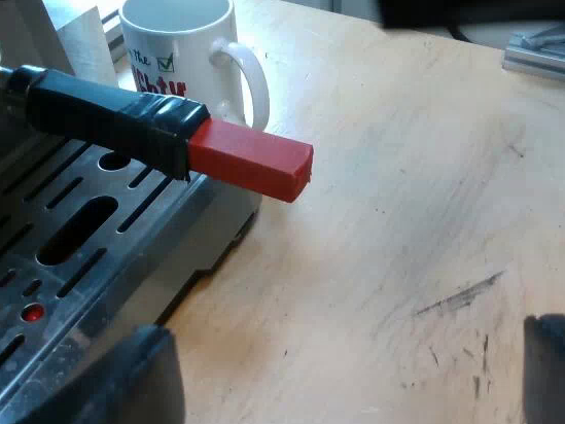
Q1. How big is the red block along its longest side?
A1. Maybe 5 centimeters.

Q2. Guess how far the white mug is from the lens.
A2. The camera is 43 centimeters from the white mug.

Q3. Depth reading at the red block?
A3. That's 24 centimeters.

